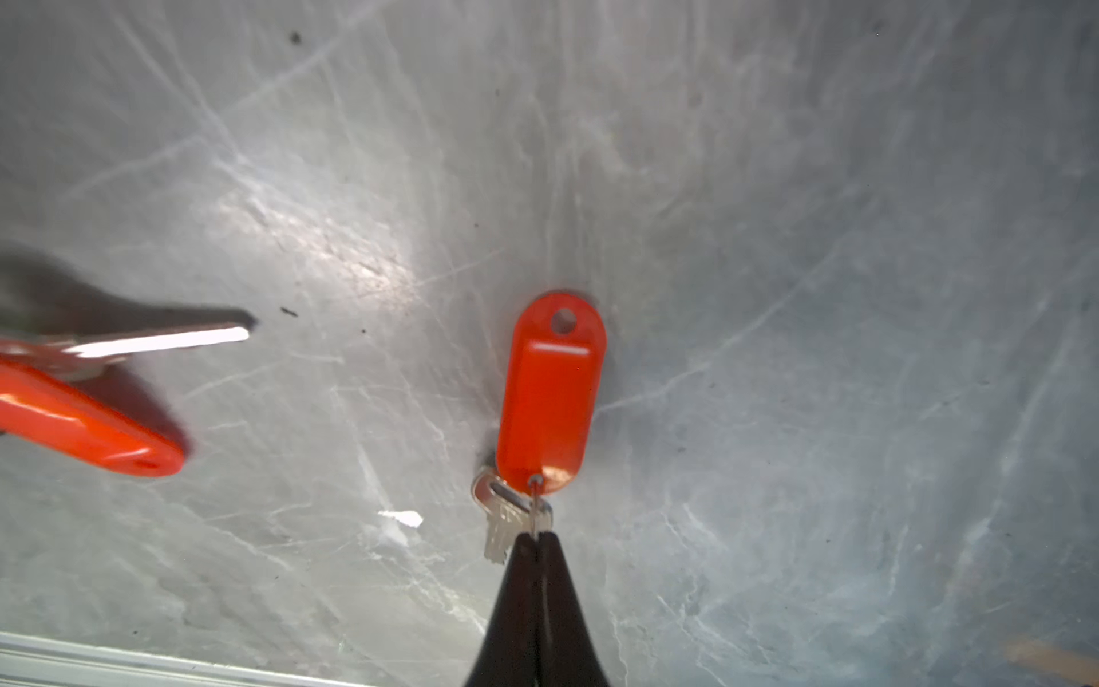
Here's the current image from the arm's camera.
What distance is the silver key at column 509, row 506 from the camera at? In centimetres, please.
11.4cm

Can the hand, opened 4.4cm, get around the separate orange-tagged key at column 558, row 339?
yes

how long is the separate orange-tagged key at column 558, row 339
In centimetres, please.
4.3cm

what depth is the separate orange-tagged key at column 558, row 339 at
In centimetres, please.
8.8cm

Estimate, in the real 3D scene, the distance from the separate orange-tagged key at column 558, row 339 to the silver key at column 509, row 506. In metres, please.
0.055m

